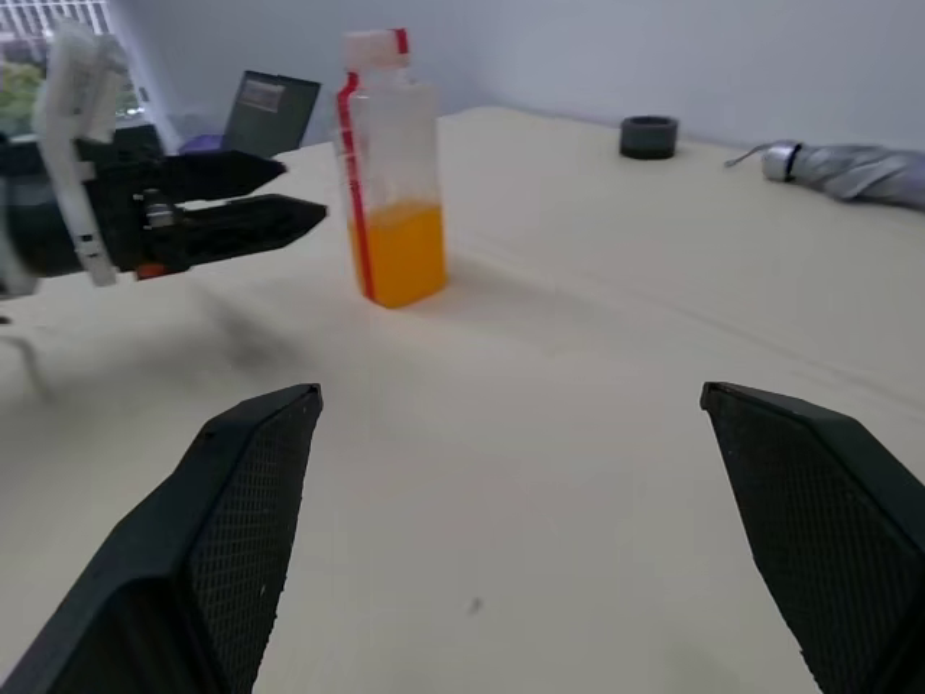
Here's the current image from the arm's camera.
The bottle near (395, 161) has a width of 0.06 meters.
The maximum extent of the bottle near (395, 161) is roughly 0.16 meters.
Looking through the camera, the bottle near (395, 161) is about 0.35 meters away.
